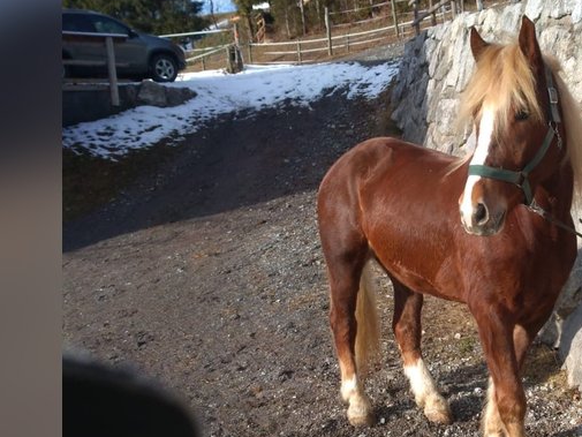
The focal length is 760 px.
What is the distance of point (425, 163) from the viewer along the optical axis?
376 centimetres

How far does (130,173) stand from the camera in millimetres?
11715

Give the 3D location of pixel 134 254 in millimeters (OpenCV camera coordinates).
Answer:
(-1584, 402, 8546)

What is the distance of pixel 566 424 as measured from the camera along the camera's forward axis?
3462mm

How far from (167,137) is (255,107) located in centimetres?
194

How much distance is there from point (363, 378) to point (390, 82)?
32.2 ft

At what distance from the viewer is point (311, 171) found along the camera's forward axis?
10.2 metres

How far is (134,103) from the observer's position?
14087 millimetres

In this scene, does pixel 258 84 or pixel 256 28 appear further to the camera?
pixel 256 28

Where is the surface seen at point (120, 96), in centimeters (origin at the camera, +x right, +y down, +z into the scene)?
(-274, -201, 1394)

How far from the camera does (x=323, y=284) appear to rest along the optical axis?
624 centimetres

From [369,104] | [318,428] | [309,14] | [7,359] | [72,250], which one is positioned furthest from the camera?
[309,14]

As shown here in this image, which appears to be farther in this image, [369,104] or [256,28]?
[256,28]

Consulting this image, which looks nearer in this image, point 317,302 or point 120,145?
point 317,302

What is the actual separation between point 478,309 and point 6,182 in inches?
109

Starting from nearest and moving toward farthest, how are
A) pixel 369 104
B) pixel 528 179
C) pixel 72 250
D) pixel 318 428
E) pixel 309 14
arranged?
pixel 528 179
pixel 318 428
pixel 72 250
pixel 369 104
pixel 309 14

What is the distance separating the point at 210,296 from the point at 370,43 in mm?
15738

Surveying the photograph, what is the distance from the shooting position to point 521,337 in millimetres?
3235

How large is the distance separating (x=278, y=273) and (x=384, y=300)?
1.38m

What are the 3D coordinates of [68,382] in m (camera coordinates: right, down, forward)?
(-0.20, 0.16, 0.77)

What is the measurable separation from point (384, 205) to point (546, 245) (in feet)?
3.24

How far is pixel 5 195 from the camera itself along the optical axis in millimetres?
516

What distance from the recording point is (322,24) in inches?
998
